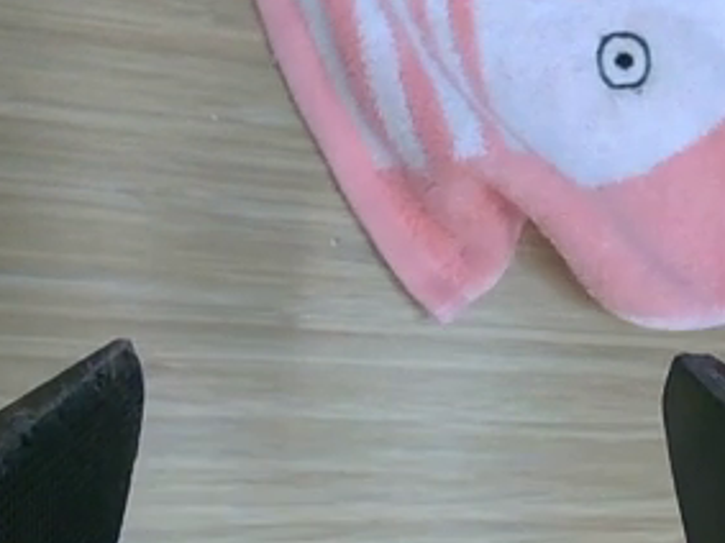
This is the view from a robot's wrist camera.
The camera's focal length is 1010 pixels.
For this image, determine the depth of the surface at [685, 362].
About 14.1cm
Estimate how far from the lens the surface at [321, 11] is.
About 31.3cm
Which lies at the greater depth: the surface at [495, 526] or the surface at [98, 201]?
The surface at [495, 526]
